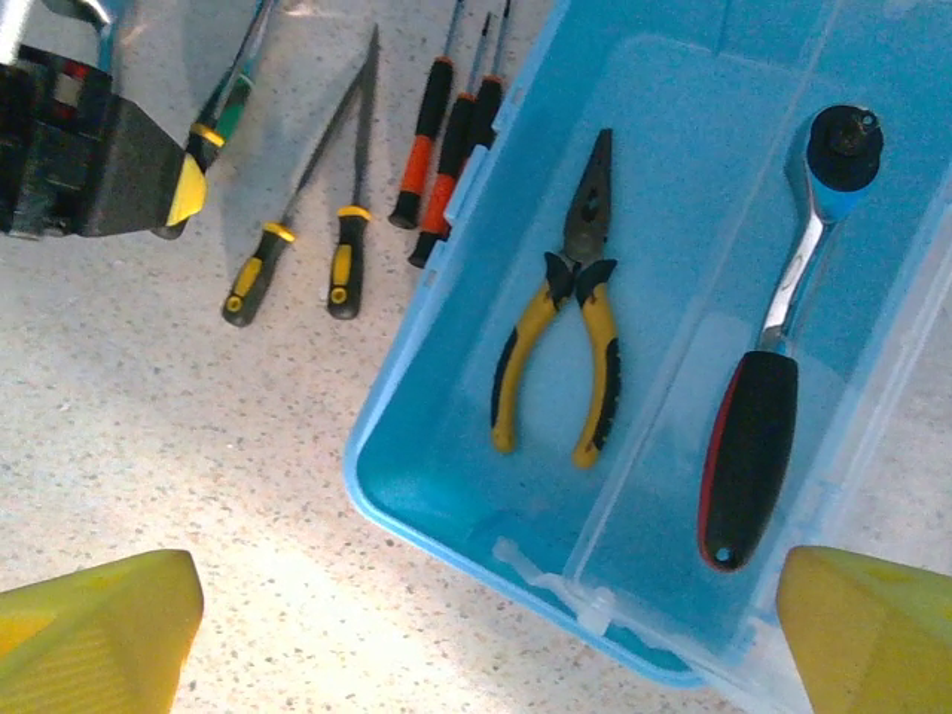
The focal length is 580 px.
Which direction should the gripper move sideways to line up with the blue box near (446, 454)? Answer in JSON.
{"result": "left"}
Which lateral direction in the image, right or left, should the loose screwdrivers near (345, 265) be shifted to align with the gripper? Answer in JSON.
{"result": "right"}
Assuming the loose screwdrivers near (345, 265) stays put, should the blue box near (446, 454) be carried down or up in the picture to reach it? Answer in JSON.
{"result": "up"}
